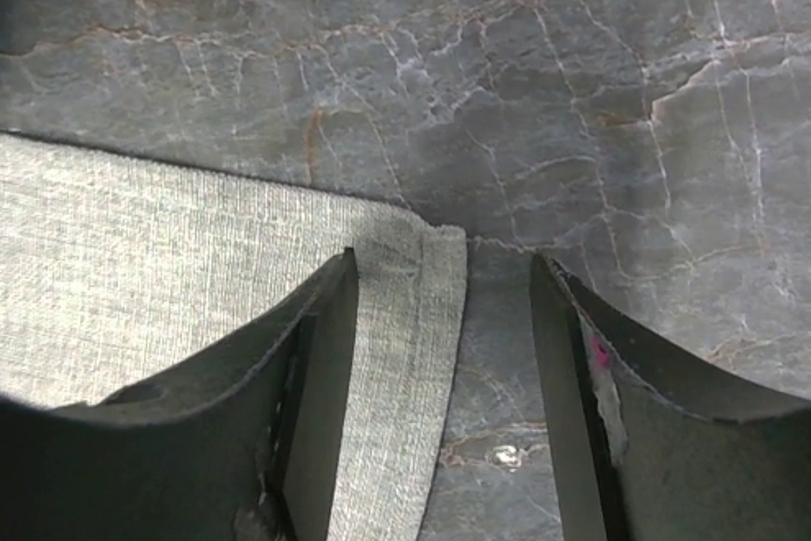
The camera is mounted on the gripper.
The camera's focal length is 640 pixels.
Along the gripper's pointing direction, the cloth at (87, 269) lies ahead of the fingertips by 0.6 centimeters.
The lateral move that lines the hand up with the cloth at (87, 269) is 8.9 centimeters to the left.
